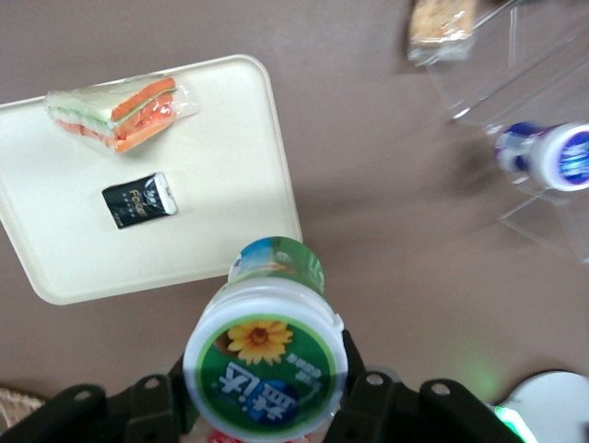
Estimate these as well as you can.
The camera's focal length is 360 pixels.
### Camera-wise, the green gum at (266,365) or the tray at (221,212), which is closer?
green gum

### Does the camera see the spot at pixel (170,427) from a shorter distance than the spot at pixel (0,154)? True or false?
true

### Tell me the distance from the viewpoint to the spot at pixel (65,399). Give it in cm. Just the number.
9.8

### Between the tray at (221,212) and the green gum at (266,365), how far is it? Give it in cm. Just the number.
37.4

### Which lies at a shorter distance from the camera: the spot at pixel (198,36) or the spot at pixel (81,350)?
spot at pixel (198,36)

### Work out how far the spot at pixel (65,399) is from the spot at pixel (145,292). Give it in cm. Just the number.
44.0

### Distance of the spot at pixel (32,178) from the lens? Give it in cm. Just the number.
45.8

